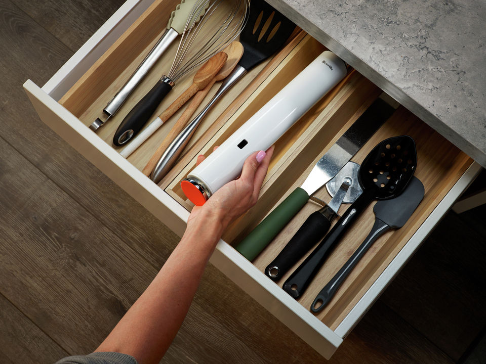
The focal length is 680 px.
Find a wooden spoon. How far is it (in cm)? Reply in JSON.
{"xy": [195, 103], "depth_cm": 110.9}
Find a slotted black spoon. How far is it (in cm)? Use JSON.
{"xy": [374, 185], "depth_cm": 107.7}
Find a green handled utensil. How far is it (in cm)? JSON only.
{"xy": [316, 178], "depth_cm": 109.3}
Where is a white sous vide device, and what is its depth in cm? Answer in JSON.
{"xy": [264, 126], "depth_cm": 103.1}
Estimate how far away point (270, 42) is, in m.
1.13
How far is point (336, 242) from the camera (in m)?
1.06
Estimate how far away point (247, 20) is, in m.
1.15
